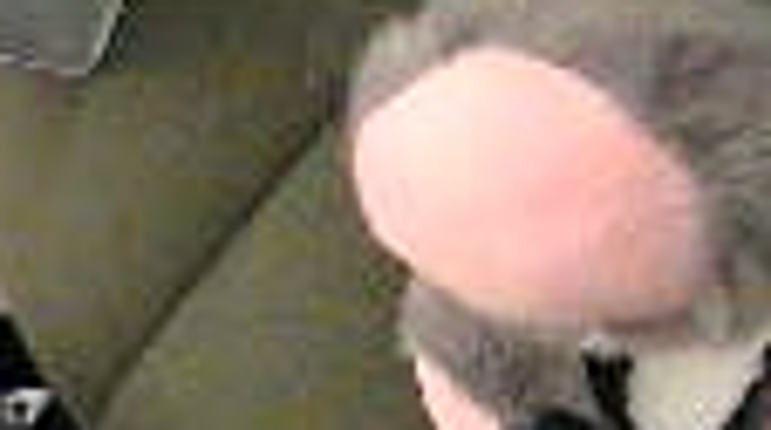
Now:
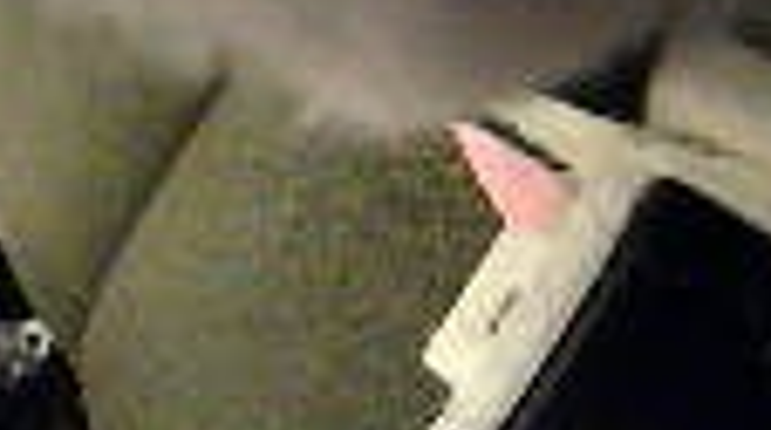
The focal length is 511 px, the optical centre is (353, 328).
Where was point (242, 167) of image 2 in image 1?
[258, 289]
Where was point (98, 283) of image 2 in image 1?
[129, 354]
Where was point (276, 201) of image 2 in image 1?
[285, 315]
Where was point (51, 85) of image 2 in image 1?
[79, 197]
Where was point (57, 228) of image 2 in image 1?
[85, 317]
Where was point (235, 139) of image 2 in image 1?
[252, 268]
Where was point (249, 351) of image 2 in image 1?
[264, 419]
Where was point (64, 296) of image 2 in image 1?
[89, 373]
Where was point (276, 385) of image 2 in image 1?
out of view
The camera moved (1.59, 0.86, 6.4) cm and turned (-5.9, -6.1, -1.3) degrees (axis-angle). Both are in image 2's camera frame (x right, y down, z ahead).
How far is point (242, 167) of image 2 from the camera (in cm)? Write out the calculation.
Same point in image 1: (258, 289)
Lens distortion: small
With the camera's turn undone = (258, 289) rotated by (5.9, 6.1, 1.3) degrees = (314, 235)
Disparity in x = 314 - 242 = 72 px
Pixels from centre = 314 - 353 = -39 px
Depth = (focal length * move right - pixels from centre * move ahead) / disparity = (511 * 1.59 - (-39) * 6.4) / 72 = (812.49 - (-249.6)) / 72 = 1062.09 / 72 = 14.8 cm
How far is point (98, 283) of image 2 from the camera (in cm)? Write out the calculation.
Same point in image 1: (129, 354)
Lens distortion: too large to triangulate
Depth by eye: about 20.2 cm
